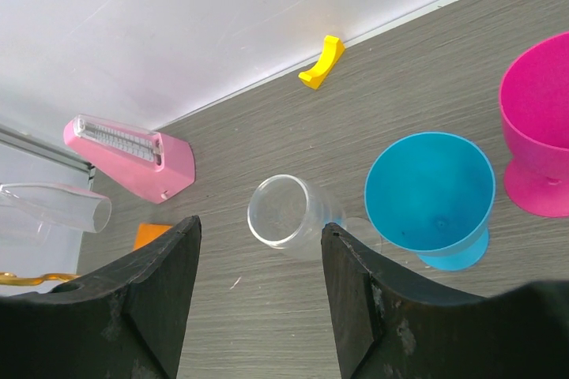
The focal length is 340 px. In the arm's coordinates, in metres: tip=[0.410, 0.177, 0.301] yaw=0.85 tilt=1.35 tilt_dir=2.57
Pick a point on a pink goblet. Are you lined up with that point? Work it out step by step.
Pink goblet: pixel (554, 111)
Where the gripper would land, going straight down: (411, 297)
Gap right in the picture ≈ 0.147 m
Gap up in the picture ≈ 0.117 m
Picture right, in the arm's axes = (cos(yaw), sin(yaw)) = (cos(0.85), sin(0.85)) = (0.660, 0.751)
Picture up, in the arm's axes = (-sin(yaw), cos(yaw)) = (-0.751, 0.660)
Move = gap right * picture right + gap up * picture up = 0.147 * (0.660, 0.751) + 0.117 * (-0.751, 0.660) = (0.009, 0.188) m
Target = tip + move = (0.410, 0.177) + (0.009, 0.188) = (0.419, 0.365) m
Length of the move = sqrt(0.009^2 + 0.188^2) = 0.188 m
Lined up (within 0.02 m)? 0.188 >= 0.02, so no
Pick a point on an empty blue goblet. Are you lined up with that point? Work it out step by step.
Empty blue goblet: pixel (429, 197)
Where the gripper would land, going straight down: (411, 297)
Gap right in the picture ≈ 0.046 m
Gap up in the picture ≈ 0.075 m
Picture right, in the arm's axes = (cos(yaw), sin(yaw)) = (cos(0.85), sin(0.85)) = (0.660, 0.751)
Picture up, in the arm's axes = (-sin(yaw), cos(yaw)) = (-0.751, 0.660)
Move = gap right * picture right + gap up * picture up = 0.046 * (0.660, 0.751) + 0.075 * (-0.751, 0.660) = (-0.026, 0.084) m
Target = tip + move = (0.410, 0.177) + (-0.026, 0.084) = (0.384, 0.261) m
Length of the move = sqrt((-0.026)^2 + 0.084^2) = 0.088 m
Lined up (within 0.02 m)? 0.088 >= 0.02, so no
